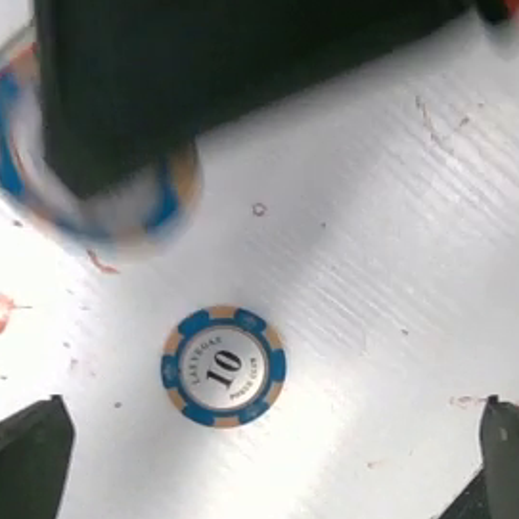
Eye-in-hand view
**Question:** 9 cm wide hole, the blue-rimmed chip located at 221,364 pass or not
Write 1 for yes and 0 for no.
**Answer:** 1

